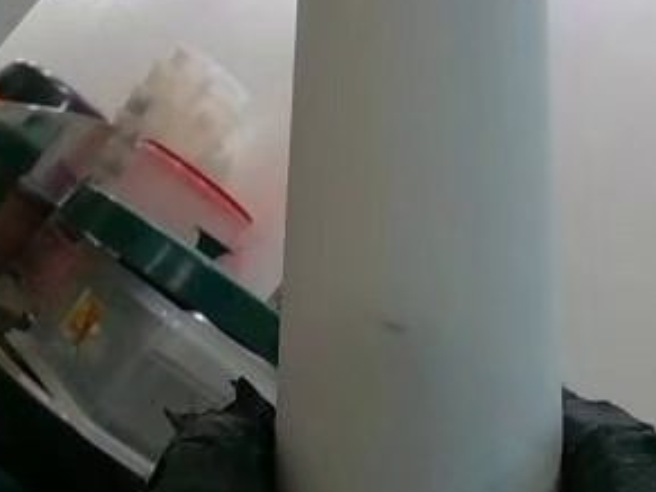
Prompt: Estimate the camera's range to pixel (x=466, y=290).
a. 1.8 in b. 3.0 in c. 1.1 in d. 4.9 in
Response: b. 3.0 in

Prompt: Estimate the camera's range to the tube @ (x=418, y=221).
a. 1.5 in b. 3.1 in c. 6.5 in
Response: b. 3.1 in

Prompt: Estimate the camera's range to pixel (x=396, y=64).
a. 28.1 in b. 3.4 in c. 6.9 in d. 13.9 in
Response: b. 3.4 in

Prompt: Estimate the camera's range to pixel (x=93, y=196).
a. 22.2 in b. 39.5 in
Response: b. 39.5 in

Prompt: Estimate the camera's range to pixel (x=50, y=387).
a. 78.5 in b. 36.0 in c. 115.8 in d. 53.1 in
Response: b. 36.0 in

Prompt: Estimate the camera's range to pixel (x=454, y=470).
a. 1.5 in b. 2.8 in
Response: b. 2.8 in

